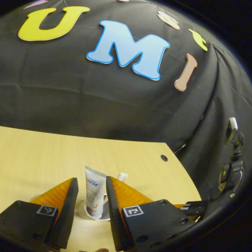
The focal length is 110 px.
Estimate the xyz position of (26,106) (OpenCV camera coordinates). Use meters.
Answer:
(-0.503, -0.123, 0.394)

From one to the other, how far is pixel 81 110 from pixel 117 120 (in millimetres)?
228

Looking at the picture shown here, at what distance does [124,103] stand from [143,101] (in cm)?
12.1

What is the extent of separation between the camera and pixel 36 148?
32.2cm

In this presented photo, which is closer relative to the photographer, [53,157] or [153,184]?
[53,157]

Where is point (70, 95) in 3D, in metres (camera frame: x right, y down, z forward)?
(-0.274, -0.182, 0.491)

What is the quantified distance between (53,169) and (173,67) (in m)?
0.888

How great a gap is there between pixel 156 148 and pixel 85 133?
47.6 cm

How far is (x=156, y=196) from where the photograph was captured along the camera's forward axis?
0.387 meters

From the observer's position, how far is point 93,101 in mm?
562

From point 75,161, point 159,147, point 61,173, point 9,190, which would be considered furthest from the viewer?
point 159,147

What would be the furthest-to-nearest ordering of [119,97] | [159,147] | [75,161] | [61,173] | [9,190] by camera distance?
[159,147] > [119,97] > [75,161] > [61,173] > [9,190]

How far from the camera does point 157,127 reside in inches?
32.55

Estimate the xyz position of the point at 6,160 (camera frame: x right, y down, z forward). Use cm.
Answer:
(-39.8, 14.5, 19.5)

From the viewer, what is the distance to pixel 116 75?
1.738 ft

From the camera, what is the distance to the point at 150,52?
1.591 ft

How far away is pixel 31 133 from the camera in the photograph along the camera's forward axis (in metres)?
0.359

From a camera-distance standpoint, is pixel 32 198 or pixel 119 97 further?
pixel 119 97

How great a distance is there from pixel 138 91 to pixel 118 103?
145 millimetres

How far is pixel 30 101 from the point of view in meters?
0.397

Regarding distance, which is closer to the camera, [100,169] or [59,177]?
[59,177]

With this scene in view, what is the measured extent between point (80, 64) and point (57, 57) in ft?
0.410

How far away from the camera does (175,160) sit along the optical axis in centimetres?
68.8
